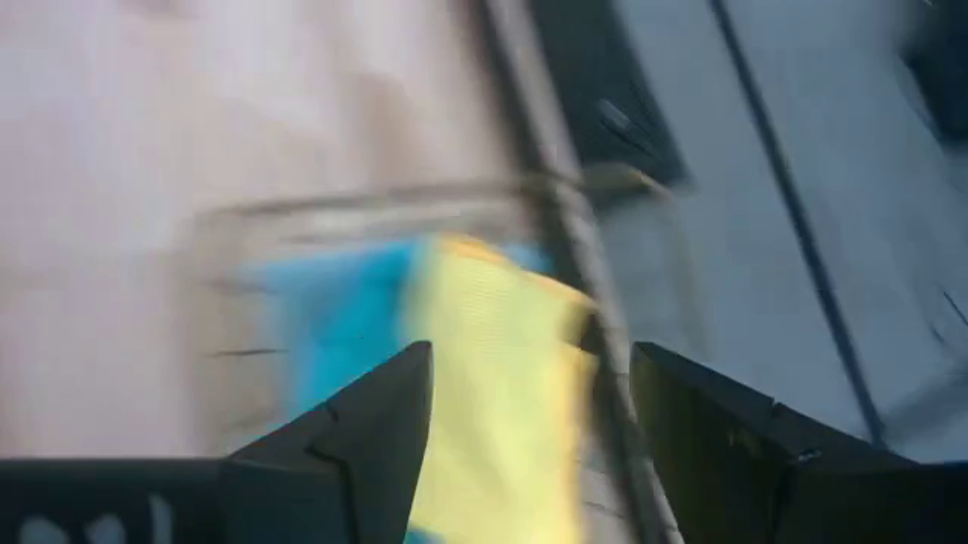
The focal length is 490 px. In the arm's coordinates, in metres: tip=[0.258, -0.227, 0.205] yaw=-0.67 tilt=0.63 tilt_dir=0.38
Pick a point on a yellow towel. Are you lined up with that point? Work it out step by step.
Yellow towel: pixel (499, 316)
Where the gripper would land, going straight down: (385, 361)
Error right in the image ~ 0.036 m
Error up in the image ~ 0.020 m
Image right, in the arm's axes = (cos(yaw), sin(yaw)) = (cos(-0.67), sin(-0.67)) = (0.784, -0.621)
Image up, in the arm's axes = (-sin(yaw), cos(yaw)) = (0.621, 0.784)
Move = error right * image right + error up * image up = 0.036 * (0.784, -0.621) + 0.020 * (0.621, 0.784) = (0.041, -0.007) m
Goal = tip + move = (0.258, -0.227) + (0.041, -0.007) = (0.299, -0.234) m
Distance to move = sqrt(0.041**2 + (-0.007)**2) = 0.042 m
Lined up (within 0.02 m)? 0.042 >= 0.02, so no
